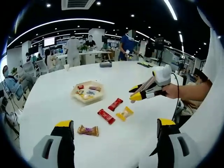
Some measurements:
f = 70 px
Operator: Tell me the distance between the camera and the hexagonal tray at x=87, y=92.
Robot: Approximately 0.4 m.
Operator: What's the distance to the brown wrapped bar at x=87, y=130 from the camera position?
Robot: Approximately 0.2 m.
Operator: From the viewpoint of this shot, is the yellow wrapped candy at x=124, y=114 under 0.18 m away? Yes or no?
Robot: No.
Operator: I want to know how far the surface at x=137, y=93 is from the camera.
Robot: Approximately 0.3 m.
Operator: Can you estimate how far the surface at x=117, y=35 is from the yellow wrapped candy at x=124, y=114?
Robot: Approximately 6.4 m.
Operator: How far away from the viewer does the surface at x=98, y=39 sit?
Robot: Approximately 4.8 m.
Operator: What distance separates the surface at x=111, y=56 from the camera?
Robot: Approximately 4.2 m.
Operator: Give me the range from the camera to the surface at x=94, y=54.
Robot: Approximately 2.7 m.
